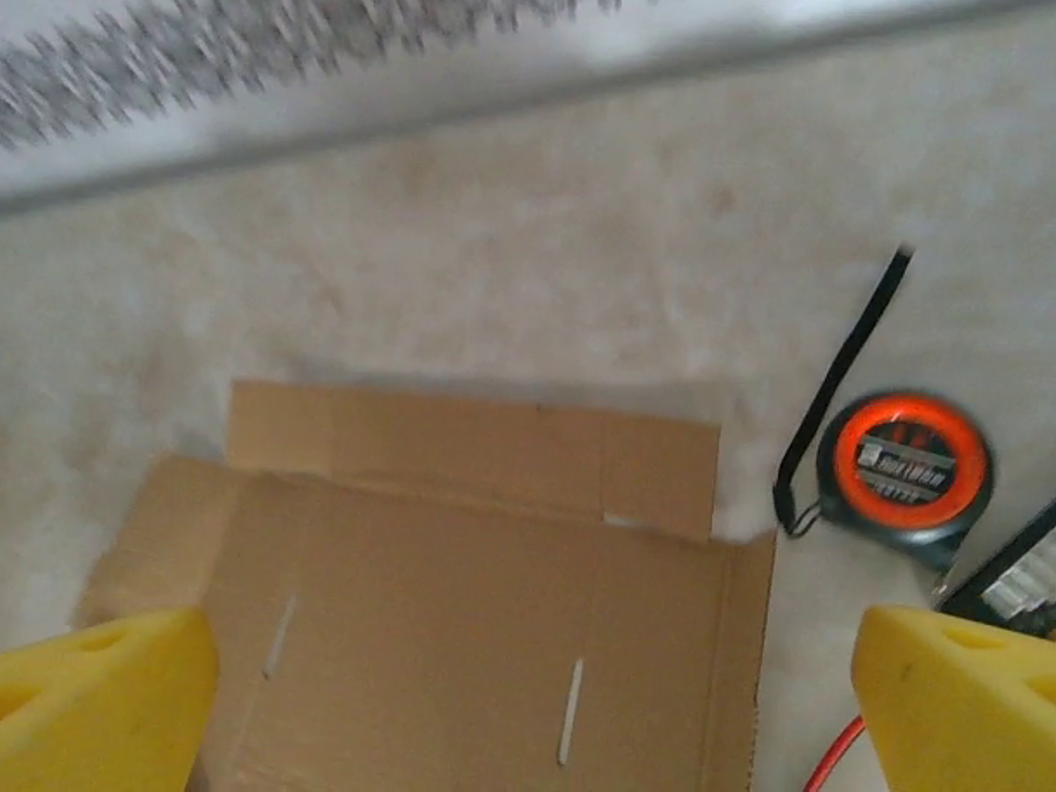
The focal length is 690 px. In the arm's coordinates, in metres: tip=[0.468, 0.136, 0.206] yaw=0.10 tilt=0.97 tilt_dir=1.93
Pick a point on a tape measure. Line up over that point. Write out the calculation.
Tape measure: pixel (905, 462)
Where the gripper would land: (712, 698)
Error right in the image ≈ 0.076 m
Error up in the image ≈ 0.069 m
Image right, in the arm's axes = (cos(yaw), sin(yaw)) = (cos(0.10), sin(0.10)) = (0.995, 0.100)
Image up, in the arm's axes = (-sin(yaw), cos(yaw)) = (-0.100, 0.995)
Move = error right * image right + error up * image up = 0.076 * (0.995, 0.100) + 0.069 * (-0.100, 0.995) = (0.069, 0.076) m
New position = tip + move = (0.468, 0.136) + (0.069, 0.076) = (0.537, 0.212) m
Length of the move = sqrt(0.069^2 + 0.076^2) = 0.103 m
Lined up to begin with (within 0.02 m)? 0.103 >= 0.02, so no
